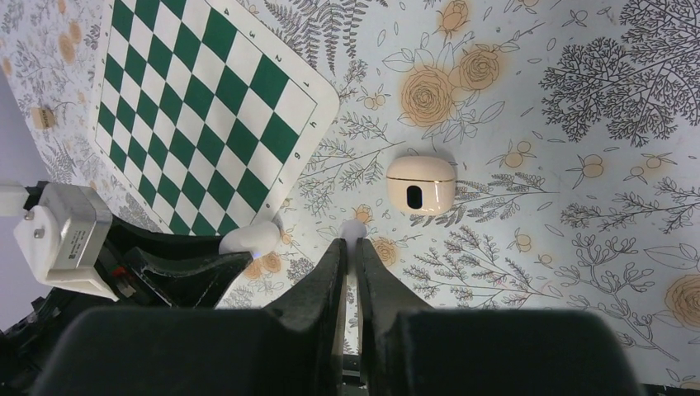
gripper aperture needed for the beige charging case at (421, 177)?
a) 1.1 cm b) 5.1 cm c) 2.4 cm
b
